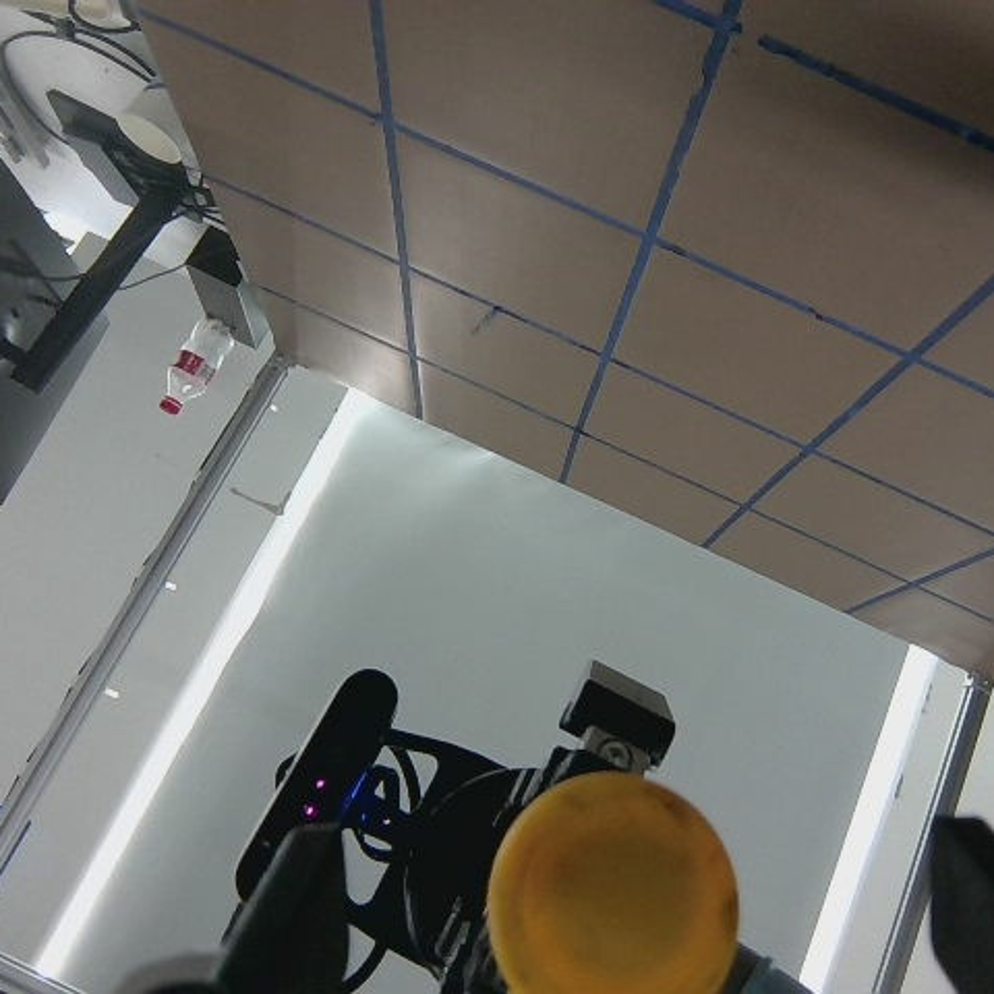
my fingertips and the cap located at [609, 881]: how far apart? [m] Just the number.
0.007
